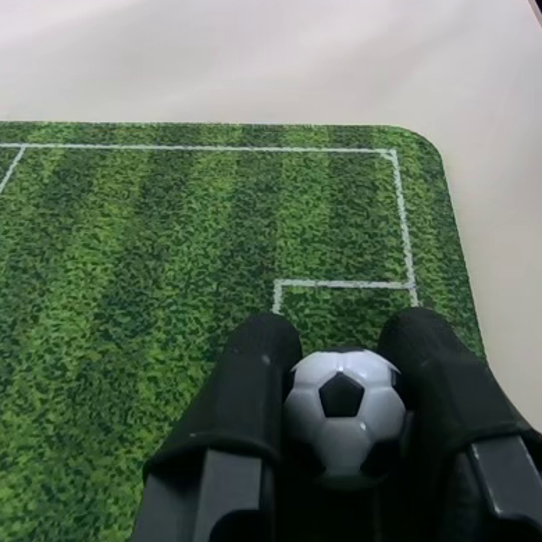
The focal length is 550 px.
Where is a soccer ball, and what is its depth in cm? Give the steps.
Position in the image: (343, 407)
Edge pixels: (345, 350), (345, 488)
Span in the image = 488 - 350 = 138 px
Actual span: about 2.0 cm
Depth = focal length * actual span / span in the image = 550 * 2.0 / 138 = 8.0 cm
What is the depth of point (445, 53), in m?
0.192
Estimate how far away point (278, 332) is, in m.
0.088
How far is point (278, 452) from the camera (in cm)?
6.2
